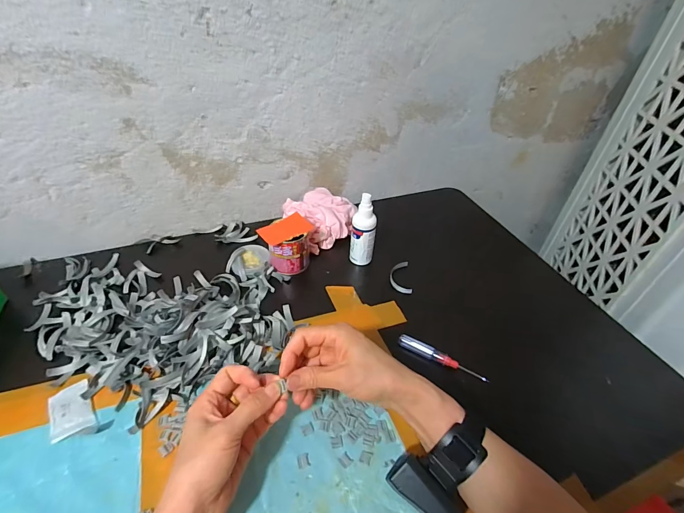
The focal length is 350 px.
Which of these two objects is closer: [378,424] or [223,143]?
[378,424]

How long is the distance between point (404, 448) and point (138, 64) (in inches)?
23.04

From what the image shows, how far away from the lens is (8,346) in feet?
1.45

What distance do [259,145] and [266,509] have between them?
0.51 metres

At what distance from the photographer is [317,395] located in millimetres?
416

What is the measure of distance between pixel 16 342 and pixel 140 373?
17.7 cm

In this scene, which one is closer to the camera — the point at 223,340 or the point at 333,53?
the point at 223,340

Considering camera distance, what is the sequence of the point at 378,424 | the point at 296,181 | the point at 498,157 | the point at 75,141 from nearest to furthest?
the point at 378,424, the point at 75,141, the point at 296,181, the point at 498,157

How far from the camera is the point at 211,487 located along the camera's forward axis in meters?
0.28

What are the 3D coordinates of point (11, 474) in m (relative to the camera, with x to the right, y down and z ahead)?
(-0.330, 0.217, 0.345)

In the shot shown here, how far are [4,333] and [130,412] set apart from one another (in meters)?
0.23

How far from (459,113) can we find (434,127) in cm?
5.7

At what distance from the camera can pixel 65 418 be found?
379 millimetres

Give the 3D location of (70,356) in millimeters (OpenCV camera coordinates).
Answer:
(-344, 127, 440)

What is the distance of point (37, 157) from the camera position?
1.598 ft

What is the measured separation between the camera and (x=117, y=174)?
0.54 metres

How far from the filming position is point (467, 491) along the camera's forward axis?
31.9 centimetres

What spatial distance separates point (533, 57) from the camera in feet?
2.22

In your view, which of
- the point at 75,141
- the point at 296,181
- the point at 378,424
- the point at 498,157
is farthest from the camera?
the point at 498,157

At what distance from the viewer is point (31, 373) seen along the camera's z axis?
1.375 feet

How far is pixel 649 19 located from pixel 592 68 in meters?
0.12

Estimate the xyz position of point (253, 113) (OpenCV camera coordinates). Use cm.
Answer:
(-14.2, -23.0, 55.7)

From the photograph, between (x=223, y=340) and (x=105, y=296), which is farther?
(x=105, y=296)
